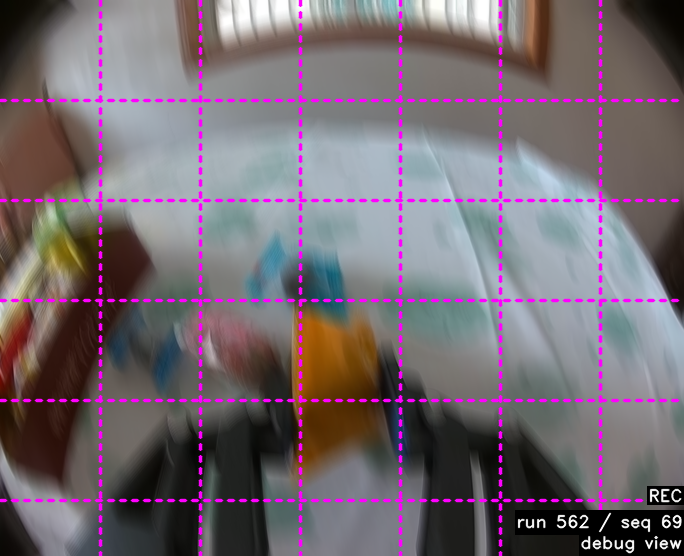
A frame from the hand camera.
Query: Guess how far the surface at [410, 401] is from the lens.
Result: 8.1 cm.
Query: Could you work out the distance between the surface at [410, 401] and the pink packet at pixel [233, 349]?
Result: 7.5 cm.
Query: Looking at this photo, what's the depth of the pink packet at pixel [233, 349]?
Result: 10.5 cm.
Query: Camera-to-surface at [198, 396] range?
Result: 12.1 cm.
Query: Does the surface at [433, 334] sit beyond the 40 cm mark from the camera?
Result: No.
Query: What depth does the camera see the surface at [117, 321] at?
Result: 15.1 cm.
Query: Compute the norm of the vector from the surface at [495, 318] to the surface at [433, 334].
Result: 4.6 cm.
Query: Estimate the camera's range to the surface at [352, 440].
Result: 9.2 cm.
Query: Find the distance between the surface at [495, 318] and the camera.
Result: 14.7 cm.
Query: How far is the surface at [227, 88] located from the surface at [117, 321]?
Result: 117.5 cm.
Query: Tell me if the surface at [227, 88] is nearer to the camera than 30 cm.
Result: No.
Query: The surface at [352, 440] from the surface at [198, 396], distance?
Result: 8.8 cm.
